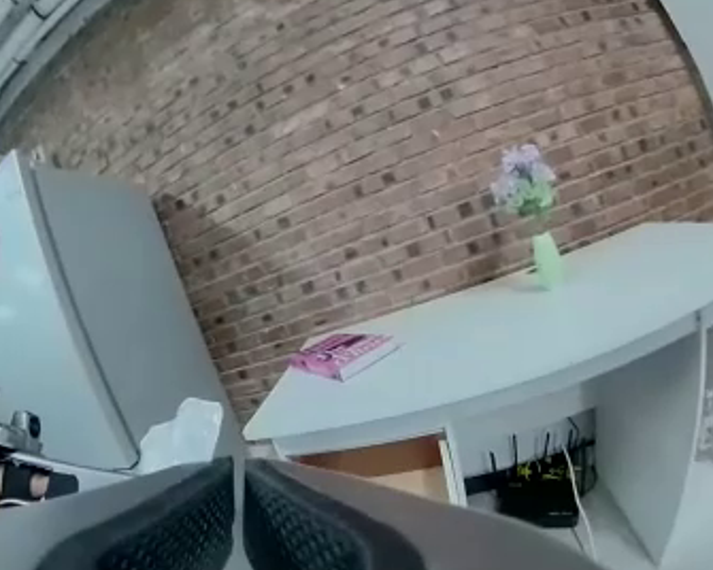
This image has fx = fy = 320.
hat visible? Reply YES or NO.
NO
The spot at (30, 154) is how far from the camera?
42.7 inches
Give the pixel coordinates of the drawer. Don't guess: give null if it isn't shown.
(392, 466)
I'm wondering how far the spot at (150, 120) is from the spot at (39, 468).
56.0 inches
